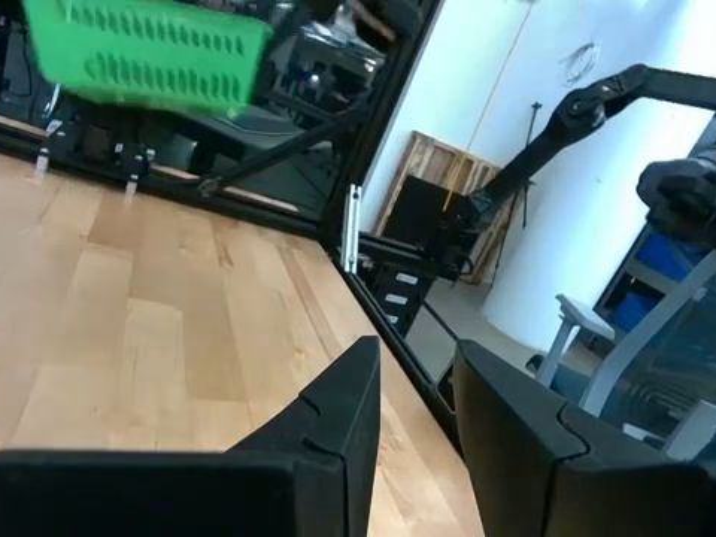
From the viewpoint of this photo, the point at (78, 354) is 352 mm away.
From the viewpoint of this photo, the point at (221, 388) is 382 mm away.
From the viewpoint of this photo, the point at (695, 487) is 37 mm away.
